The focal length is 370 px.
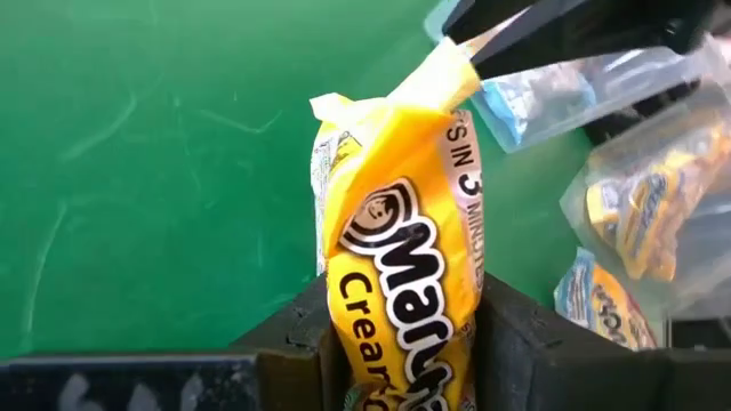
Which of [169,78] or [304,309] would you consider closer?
[304,309]

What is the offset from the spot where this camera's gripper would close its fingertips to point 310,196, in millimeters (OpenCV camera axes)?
(-39, -25, 71)

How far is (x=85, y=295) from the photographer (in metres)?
0.113

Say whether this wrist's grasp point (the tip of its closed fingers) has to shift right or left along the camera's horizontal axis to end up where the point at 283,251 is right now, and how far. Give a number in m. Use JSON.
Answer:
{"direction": "left", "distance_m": 0.047}

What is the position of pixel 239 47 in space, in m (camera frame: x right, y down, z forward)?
(-0.066, -0.082, 0.187)

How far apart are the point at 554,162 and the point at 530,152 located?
1.98 inches

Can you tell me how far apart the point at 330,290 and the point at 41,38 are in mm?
149

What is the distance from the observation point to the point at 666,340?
0.412 metres

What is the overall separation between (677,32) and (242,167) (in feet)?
0.586

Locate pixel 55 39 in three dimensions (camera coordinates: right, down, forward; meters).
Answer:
(-0.116, -0.063, 0.135)

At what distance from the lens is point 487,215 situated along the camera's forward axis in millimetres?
275

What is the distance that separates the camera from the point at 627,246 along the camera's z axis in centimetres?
35.8

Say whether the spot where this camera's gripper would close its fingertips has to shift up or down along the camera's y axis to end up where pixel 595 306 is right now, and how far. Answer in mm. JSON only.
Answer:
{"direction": "down", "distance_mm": 51}

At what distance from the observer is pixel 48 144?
0.399 ft

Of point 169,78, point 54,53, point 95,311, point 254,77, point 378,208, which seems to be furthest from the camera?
point 254,77

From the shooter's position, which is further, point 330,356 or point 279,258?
point 279,258

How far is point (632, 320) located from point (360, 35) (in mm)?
283

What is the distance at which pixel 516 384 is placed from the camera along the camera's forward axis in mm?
66

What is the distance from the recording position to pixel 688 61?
0.229 meters

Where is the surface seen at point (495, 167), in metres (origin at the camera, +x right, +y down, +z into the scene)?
(0.106, -0.035, 0.311)

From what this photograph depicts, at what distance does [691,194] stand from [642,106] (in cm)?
21.2

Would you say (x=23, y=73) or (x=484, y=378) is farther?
(x=23, y=73)

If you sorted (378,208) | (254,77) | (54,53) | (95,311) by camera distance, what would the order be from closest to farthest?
1. (378,208)
2. (95,311)
3. (54,53)
4. (254,77)

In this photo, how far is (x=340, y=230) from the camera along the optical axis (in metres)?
0.070

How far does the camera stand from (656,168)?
31.0 cm

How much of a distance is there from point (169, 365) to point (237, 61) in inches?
7.06

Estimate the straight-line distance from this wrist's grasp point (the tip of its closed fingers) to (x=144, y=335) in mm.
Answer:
86
